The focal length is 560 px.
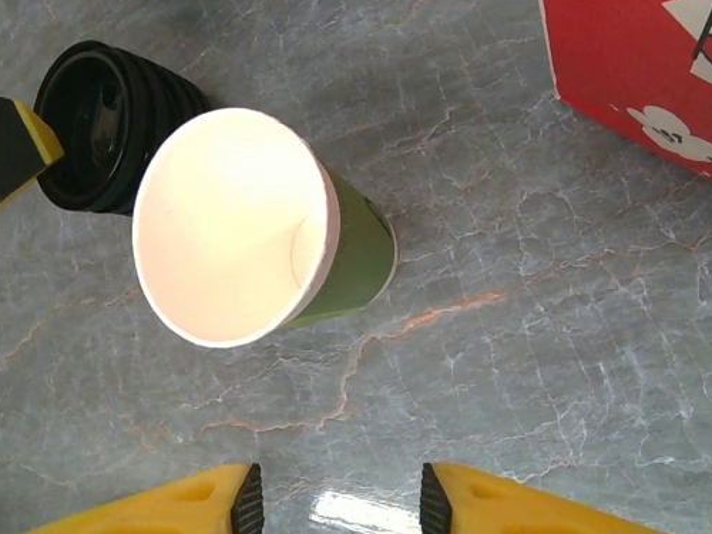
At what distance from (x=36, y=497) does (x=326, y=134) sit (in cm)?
32.9

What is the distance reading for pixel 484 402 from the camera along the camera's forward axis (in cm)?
26.7

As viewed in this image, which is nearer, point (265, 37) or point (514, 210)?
point (514, 210)

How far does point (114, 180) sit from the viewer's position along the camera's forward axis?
27.8cm

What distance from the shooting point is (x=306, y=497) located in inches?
11.83

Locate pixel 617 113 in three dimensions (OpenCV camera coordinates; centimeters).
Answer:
(10.2, -6.0, 22.0)

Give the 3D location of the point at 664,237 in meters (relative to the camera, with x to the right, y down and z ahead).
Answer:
(0.133, -0.013, 0.243)

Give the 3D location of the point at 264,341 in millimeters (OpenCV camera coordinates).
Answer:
(-53, 43, 319)

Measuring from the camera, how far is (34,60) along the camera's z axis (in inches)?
16.71

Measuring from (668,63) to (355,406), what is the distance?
0.209 meters

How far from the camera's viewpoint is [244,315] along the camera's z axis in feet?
0.754

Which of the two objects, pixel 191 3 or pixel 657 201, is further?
pixel 191 3

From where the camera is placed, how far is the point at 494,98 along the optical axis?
10.93 inches

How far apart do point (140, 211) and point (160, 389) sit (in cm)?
16.6

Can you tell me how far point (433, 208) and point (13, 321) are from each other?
332 millimetres

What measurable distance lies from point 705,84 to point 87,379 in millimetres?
379

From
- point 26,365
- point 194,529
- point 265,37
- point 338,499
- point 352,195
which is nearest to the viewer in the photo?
point 194,529

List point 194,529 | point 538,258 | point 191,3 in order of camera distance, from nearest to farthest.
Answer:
point 194,529
point 538,258
point 191,3

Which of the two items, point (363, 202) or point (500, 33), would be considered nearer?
point (363, 202)

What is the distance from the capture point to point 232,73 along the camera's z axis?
13.58 inches

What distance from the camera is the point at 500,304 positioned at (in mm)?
268

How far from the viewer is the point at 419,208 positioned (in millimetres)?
289

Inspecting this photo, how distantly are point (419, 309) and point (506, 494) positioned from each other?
0.208 metres
